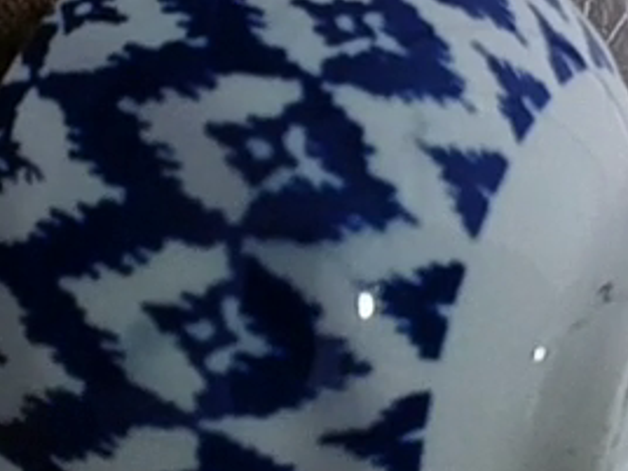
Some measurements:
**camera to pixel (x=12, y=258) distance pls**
0.066m

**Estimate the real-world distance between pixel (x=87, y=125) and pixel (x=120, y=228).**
0.009m

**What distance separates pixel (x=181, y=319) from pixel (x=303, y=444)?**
0.014m

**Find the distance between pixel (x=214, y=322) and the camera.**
0.062m

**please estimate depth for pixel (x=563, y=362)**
0.067m

